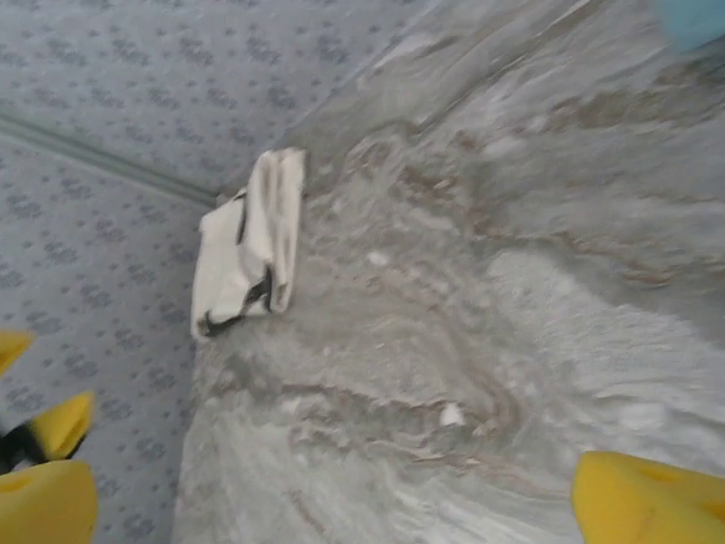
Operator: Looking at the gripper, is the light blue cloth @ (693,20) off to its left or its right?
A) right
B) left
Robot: A
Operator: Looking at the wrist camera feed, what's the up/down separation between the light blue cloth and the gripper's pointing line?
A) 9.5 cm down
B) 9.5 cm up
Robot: B
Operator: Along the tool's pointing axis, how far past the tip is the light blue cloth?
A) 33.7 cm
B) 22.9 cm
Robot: B
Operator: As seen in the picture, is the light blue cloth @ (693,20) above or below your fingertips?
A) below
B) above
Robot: B
